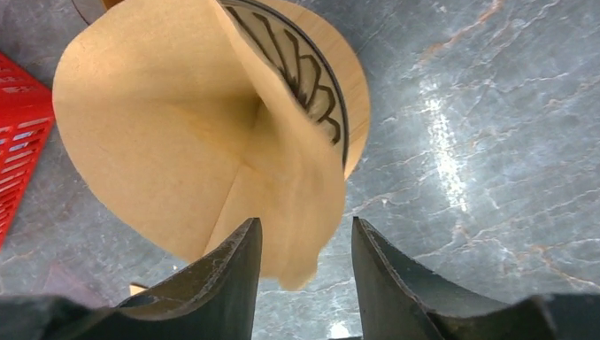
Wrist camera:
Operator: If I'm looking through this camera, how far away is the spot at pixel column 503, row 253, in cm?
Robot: 35.3cm
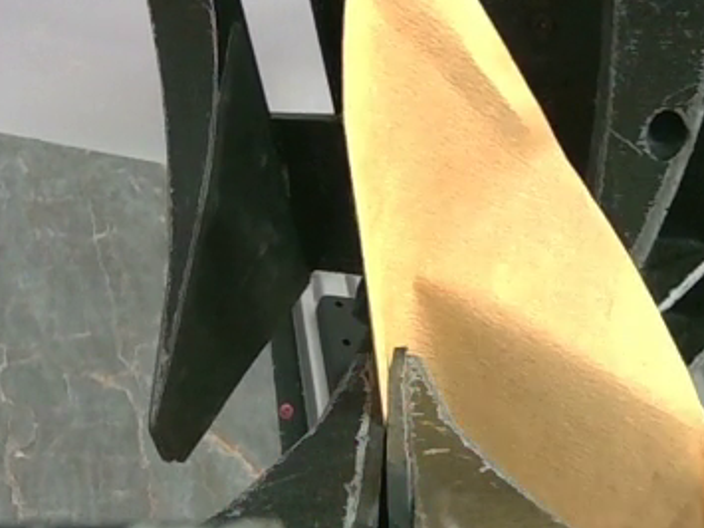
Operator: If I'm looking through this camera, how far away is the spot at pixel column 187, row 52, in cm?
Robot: 20.8cm
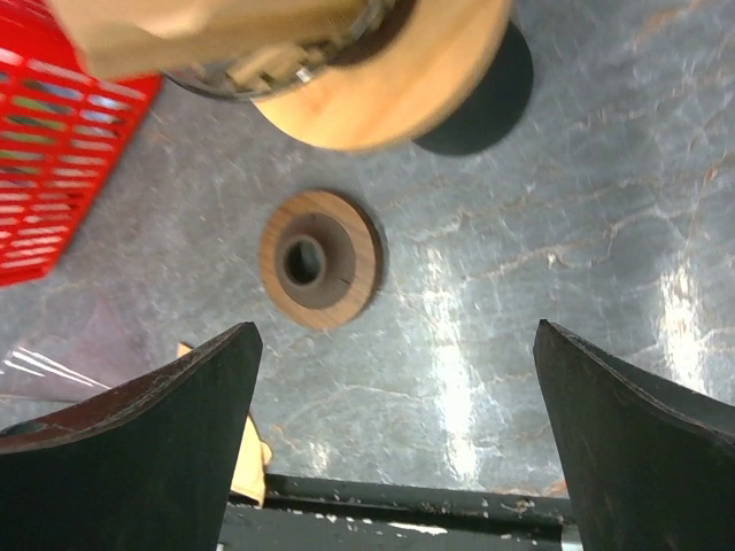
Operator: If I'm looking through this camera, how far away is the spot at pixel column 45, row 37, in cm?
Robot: 32.7cm
